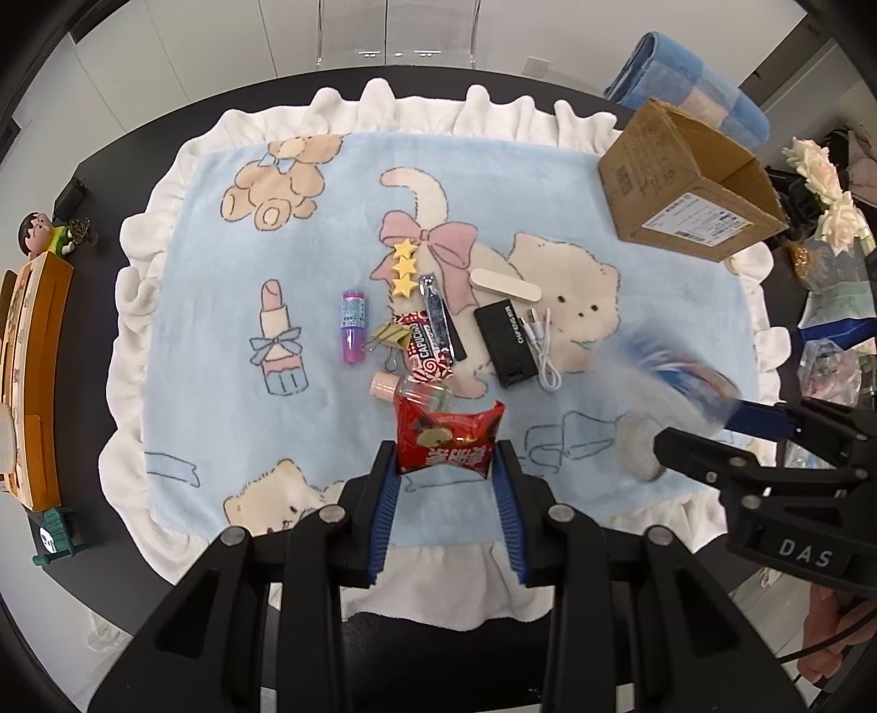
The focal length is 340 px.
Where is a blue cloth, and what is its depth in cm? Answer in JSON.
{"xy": [214, 426], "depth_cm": 20.9}
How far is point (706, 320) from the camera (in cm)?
28.5
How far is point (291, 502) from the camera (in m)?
0.210
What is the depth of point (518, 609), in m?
0.214
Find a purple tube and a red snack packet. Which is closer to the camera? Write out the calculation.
Purple tube: pixel (351, 300), depth ≈ 23.0 cm
Red snack packet: pixel (427, 439), depth ≈ 10.1 cm
Depths: 10.1 < 23.0
Closer: red snack packet
